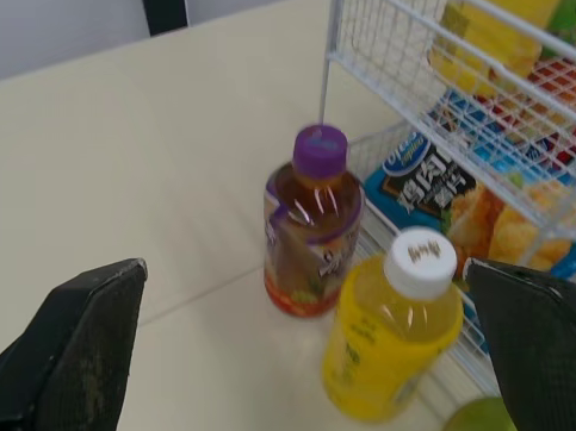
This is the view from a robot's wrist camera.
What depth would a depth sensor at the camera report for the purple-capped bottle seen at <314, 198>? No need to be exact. 27 cm.
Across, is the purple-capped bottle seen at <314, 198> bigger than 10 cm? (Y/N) N.
